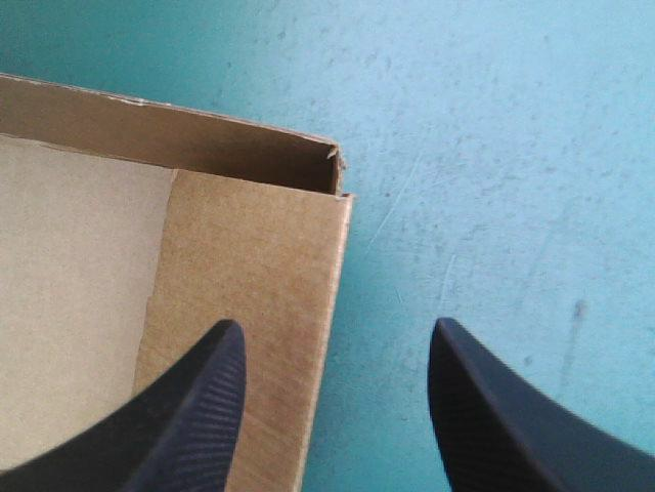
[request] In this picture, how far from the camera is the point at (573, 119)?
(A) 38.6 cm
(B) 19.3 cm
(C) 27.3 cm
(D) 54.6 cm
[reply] C
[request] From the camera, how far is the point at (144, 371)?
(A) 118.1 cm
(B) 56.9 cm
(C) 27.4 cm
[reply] C
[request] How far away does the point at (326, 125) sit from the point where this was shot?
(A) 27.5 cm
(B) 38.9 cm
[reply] A
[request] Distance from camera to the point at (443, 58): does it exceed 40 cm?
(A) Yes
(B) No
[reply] B
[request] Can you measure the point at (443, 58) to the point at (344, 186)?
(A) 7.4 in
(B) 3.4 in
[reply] B
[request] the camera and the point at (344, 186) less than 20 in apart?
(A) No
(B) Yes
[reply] B
